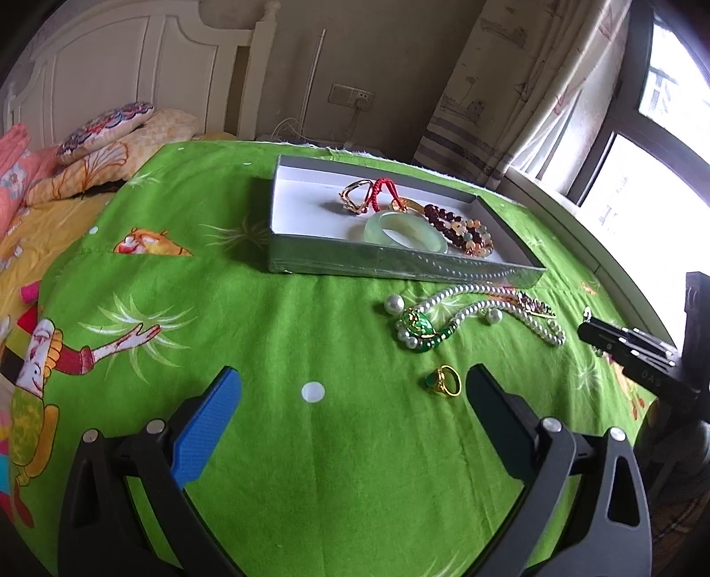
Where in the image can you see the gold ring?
(443, 380)

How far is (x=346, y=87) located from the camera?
0.842 m

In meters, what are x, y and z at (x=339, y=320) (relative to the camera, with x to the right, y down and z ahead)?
(-0.009, 0.018, 0.173)

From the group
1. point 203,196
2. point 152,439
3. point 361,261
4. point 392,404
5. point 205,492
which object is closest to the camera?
point 152,439

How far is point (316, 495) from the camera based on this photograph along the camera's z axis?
9.8 centimetres

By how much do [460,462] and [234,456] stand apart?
11.8 centimetres

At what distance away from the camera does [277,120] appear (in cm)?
87.8

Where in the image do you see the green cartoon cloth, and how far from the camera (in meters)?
(221, 310), 0.153 meters

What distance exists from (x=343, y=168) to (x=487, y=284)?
209 mm

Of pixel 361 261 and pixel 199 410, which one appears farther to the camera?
pixel 361 261

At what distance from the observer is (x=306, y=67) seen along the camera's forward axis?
73.7 cm

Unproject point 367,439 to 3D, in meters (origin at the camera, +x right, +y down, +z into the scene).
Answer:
(0.007, 0.075, 0.124)

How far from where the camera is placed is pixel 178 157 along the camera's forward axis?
0.292 meters

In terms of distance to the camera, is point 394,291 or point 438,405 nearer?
point 438,405

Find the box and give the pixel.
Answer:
[399,262]

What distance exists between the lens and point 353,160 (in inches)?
15.45

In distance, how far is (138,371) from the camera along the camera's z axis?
0.109m

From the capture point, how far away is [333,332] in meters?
0.166

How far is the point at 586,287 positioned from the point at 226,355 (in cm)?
52.6

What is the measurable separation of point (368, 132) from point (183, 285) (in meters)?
1.089
